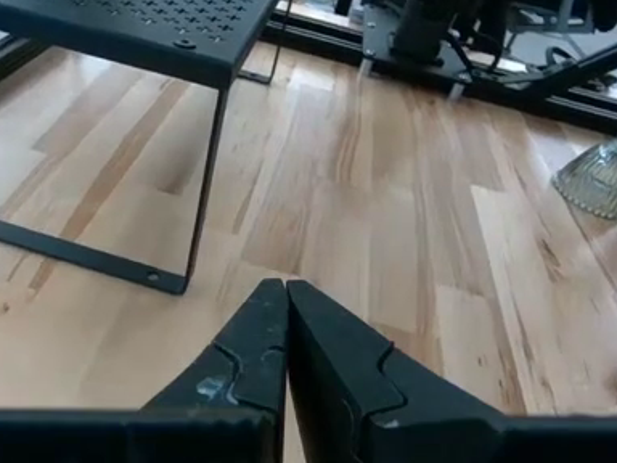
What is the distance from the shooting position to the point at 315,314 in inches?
3.46

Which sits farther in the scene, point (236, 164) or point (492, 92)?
point (492, 92)

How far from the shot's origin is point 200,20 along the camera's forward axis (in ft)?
0.775

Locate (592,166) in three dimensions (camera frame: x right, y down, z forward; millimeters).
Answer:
(249, -58, 496)

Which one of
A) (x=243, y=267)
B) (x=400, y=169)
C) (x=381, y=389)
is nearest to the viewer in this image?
(x=381, y=389)

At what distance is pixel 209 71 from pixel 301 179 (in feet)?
0.682

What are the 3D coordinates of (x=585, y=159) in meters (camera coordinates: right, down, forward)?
(0.247, -0.065, 0.504)

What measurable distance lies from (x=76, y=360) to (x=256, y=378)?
0.206 m

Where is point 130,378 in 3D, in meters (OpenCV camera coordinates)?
(-0.085, 0.070, 0.240)

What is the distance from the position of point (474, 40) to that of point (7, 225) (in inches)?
22.19

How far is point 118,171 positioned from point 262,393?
12.92 inches

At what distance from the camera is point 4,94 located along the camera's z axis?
0.393 m

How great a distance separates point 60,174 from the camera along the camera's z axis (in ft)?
1.103

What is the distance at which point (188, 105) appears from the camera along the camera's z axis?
455 millimetres

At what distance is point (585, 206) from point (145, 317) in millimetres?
406

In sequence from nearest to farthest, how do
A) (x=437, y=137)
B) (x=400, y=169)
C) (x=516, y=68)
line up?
(x=400, y=169) → (x=437, y=137) → (x=516, y=68)

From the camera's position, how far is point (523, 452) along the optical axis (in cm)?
3.8

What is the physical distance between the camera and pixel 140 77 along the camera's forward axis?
18.58 inches

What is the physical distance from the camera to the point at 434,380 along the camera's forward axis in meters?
0.068

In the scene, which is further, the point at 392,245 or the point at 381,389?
the point at 392,245

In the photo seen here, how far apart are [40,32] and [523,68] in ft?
2.025

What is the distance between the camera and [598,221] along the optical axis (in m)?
0.484

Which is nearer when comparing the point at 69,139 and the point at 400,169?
the point at 69,139
